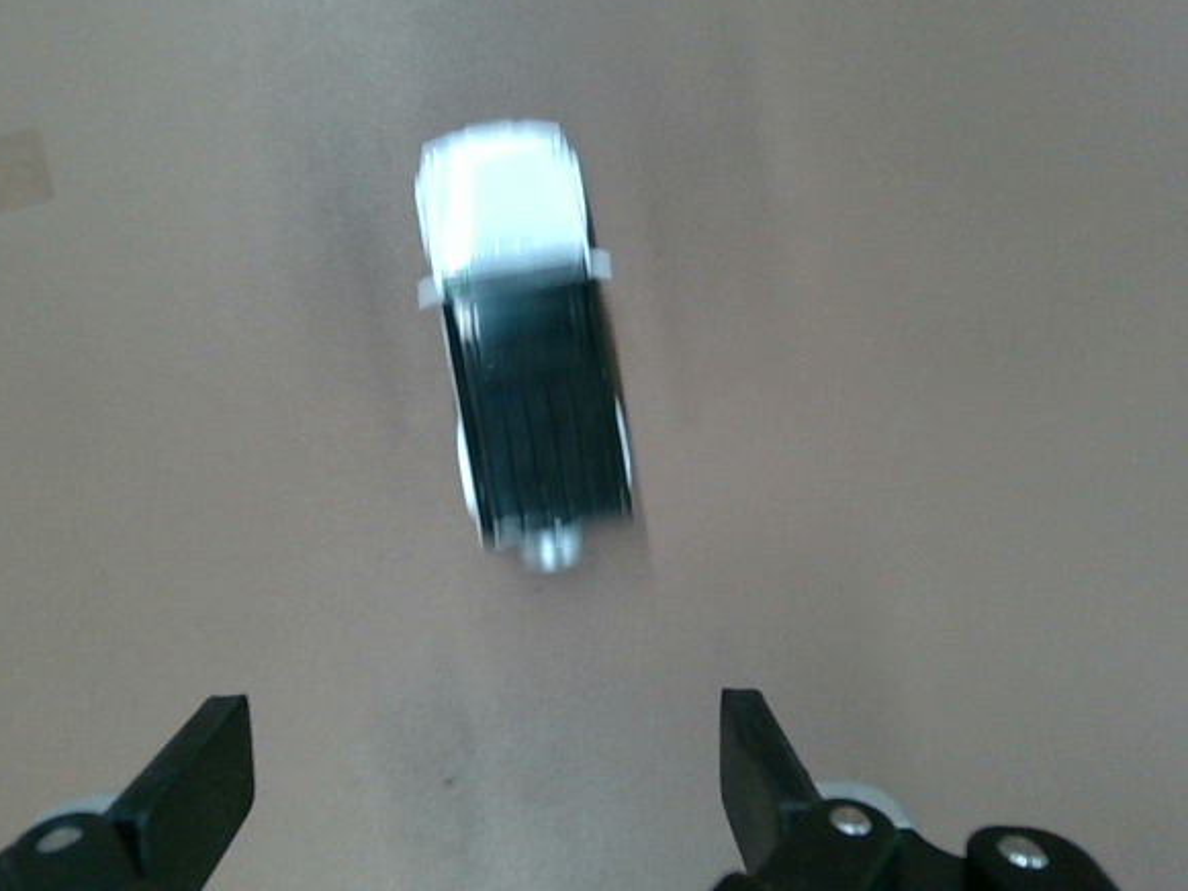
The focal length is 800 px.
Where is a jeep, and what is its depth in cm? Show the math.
Location: (528, 374)
Opposite edges: (448, 354), (609, 337)
Size in the image = sqrt((609 - 448)^2 + (354 - 337)^2) = 162 px
Physical size: about 4.7 cm
Depth = focal length * physical size / size in the image = 800 * 4.7 / 162 = 23.2 cm
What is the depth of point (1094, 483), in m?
0.272
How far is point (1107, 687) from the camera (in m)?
0.275
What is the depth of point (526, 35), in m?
0.261
